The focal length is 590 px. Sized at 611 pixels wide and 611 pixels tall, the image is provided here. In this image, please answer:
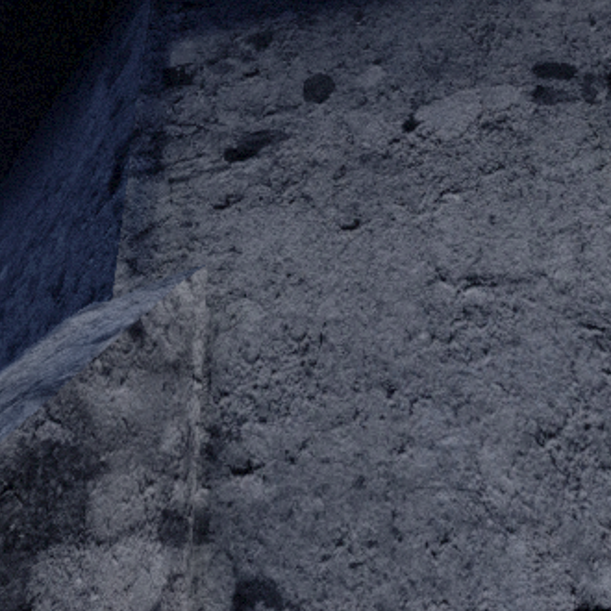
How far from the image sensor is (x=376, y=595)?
1964mm

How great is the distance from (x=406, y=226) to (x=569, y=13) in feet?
4.09

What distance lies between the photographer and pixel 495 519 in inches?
77.1

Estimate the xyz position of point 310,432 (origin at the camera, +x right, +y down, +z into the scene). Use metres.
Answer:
(0.01, 0.43, 2.16)

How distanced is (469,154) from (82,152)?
7.57 ft

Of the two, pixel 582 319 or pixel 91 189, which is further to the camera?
pixel 91 189

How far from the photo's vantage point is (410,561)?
6.47 ft

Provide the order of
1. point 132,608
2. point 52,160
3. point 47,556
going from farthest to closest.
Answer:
1. point 52,160
2. point 132,608
3. point 47,556

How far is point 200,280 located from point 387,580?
3.95 feet

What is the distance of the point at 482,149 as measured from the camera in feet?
7.78

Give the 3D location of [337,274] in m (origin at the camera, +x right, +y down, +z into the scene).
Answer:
(0.12, -0.13, 2.33)

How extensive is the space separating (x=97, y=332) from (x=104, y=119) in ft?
5.50

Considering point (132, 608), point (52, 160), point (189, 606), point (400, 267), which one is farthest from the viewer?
point (52, 160)

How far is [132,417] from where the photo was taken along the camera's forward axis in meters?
1.90

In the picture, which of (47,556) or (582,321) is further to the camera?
(582,321)

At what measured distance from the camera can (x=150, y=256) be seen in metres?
2.53

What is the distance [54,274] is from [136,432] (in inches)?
69.2

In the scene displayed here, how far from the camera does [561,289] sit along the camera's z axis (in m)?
2.13

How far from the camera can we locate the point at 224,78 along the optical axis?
9.09 feet

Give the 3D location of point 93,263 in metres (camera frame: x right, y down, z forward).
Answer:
(-1.01, -0.21, 2.80)

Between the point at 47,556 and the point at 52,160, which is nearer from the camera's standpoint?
the point at 47,556

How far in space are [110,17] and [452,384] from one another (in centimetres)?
325

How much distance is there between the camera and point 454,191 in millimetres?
2336
